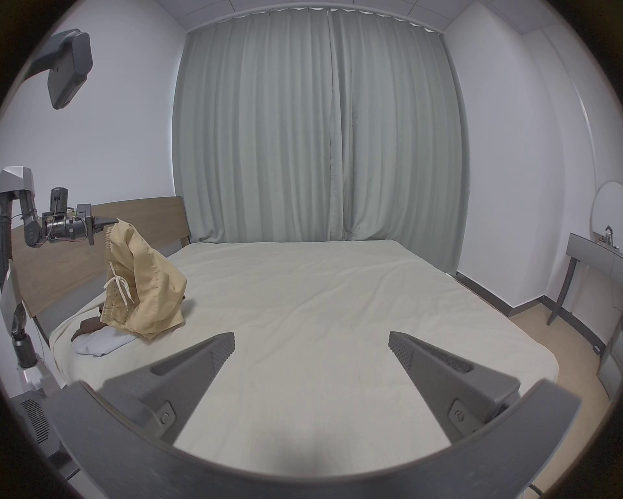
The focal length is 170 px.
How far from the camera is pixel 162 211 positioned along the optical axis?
3.622ft

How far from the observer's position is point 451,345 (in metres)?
0.346

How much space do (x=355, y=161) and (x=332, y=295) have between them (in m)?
1.142

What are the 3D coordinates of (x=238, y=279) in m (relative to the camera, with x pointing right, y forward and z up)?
(-0.365, 0.792, -0.146)

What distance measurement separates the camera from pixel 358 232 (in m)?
1.437

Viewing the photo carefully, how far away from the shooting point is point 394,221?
1407mm

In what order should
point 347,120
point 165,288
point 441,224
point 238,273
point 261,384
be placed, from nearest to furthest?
point 261,384
point 165,288
point 238,273
point 347,120
point 441,224

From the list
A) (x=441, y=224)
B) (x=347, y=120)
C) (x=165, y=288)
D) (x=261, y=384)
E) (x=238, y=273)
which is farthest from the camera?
(x=441, y=224)

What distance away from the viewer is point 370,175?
4.198ft

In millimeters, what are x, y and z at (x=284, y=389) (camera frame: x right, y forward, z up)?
(-57, 297, -298)

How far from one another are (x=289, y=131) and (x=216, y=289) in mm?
1270

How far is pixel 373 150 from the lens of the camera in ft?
3.974

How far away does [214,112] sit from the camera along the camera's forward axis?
112.1 centimetres

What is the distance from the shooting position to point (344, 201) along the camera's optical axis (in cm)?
135.8

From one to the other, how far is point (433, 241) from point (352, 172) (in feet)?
3.361

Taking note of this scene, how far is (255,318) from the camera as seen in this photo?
0.524 m

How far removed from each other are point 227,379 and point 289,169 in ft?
4.514

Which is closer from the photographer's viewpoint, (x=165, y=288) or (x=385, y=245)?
(x=165, y=288)

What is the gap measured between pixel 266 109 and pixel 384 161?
3.523ft

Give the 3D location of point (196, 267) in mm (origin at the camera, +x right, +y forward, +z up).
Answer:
(-715, 925, -109)

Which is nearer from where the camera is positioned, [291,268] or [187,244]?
[291,268]

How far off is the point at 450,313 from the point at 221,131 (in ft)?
6.333

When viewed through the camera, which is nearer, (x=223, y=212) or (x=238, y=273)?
(x=238, y=273)
